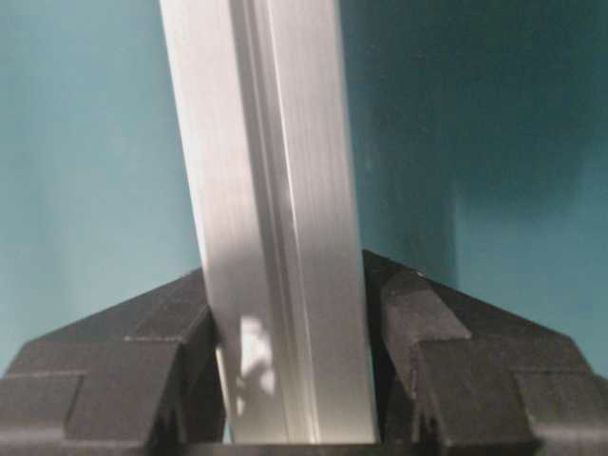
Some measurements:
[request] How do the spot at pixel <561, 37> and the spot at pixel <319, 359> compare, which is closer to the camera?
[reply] The spot at pixel <319, 359>.
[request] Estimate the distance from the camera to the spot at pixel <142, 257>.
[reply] About 19.9 centimetres.
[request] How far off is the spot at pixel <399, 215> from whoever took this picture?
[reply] About 19.0 centimetres.
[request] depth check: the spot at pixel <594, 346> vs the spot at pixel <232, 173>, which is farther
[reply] The spot at pixel <594, 346>.
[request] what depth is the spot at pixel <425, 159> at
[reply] About 18.5 centimetres.
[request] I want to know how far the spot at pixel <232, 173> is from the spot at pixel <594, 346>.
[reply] About 15.1 centimetres.
